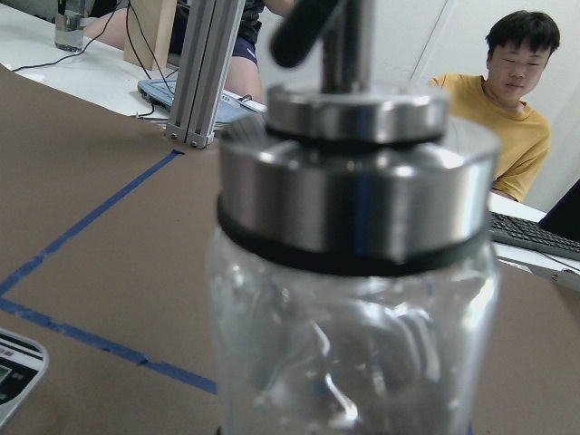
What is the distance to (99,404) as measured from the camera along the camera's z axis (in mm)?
274

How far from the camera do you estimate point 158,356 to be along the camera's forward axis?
1.047 ft

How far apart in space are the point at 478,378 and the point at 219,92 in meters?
0.482

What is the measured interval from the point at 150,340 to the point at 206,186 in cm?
26.8

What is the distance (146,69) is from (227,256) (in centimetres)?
105.5

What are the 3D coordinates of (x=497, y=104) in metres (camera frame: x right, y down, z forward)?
(0.717, -0.388, 1.459)

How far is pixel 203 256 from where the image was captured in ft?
1.426

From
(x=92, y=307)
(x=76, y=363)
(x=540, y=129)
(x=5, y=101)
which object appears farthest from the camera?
(x=540, y=129)

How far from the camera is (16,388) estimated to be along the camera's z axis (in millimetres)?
244

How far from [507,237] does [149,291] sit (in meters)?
0.881

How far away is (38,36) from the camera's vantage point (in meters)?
1.176

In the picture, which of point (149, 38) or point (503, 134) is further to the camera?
point (503, 134)

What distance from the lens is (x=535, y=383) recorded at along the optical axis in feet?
1.431

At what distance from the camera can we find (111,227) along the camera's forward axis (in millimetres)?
428

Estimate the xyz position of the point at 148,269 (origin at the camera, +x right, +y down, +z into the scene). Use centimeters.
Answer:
(-13.4, 5.0, 39.3)

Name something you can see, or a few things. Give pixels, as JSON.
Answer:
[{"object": "bottle", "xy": [352, 273]}]

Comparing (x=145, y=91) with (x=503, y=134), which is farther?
(x=503, y=134)

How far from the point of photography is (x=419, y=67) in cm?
231.1
